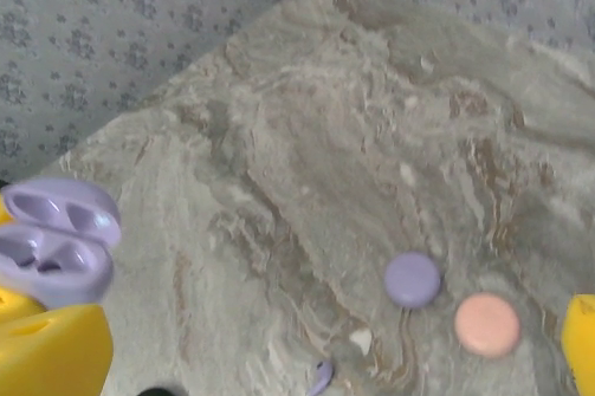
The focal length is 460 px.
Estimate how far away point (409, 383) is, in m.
0.362
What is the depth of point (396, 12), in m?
0.706
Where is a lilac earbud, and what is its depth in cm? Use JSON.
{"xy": [325, 371], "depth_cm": 38.1}
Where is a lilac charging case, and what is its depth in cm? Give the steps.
Position in the image: (50, 255)
Edge pixels: (29, 296), (80, 181)
Apparent size = √((80 - 29)² + (296 - 181)²) = 126 px
Actual size ≈ 4.6 cm
Depth = focal length × actual size / apparent size = 460 × 4.6 / 126 = 16.8 cm
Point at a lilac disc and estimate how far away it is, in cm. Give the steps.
Position in the image: (413, 276)
Edge pixels: (385, 280), (440, 280)
Apparent size = 440 - 385 = 55 px
Actual size ≈ 4.8 cm
Depth = focal length × actual size / apparent size = 460 × 4.8 / 55 = 40.1 cm
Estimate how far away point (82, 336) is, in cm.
8.5
